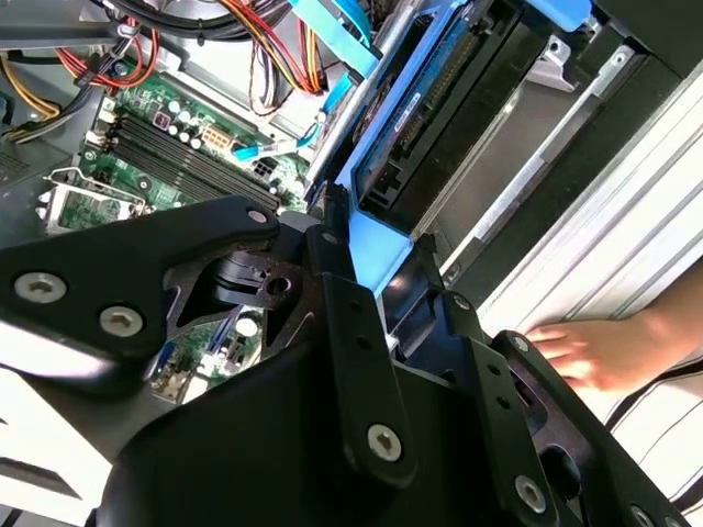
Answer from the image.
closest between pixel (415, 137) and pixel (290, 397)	Pixel (290, 397)
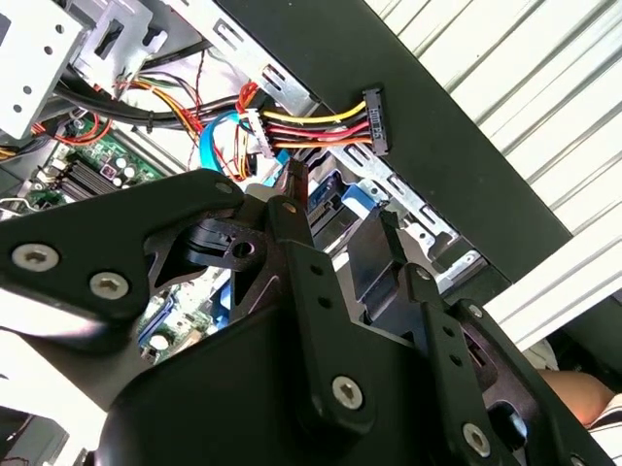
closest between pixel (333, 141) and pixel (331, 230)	Pixel (333, 141)
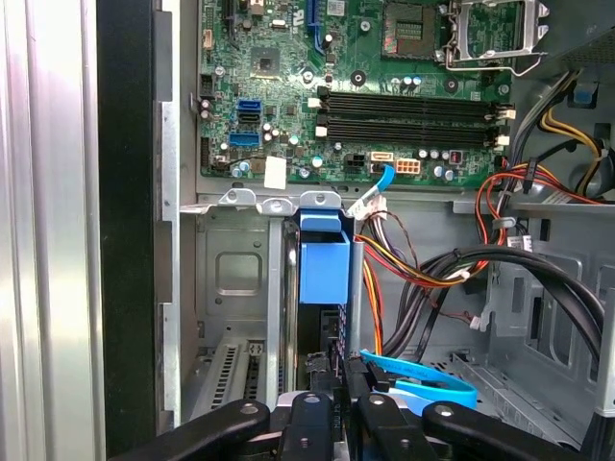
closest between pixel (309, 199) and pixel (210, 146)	Pixel (309, 199)
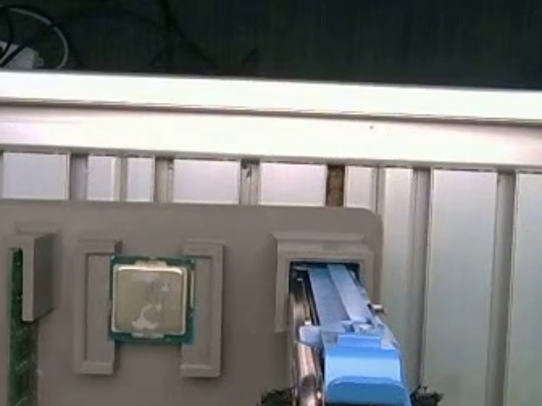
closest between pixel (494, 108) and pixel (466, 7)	Pixel (494, 108)
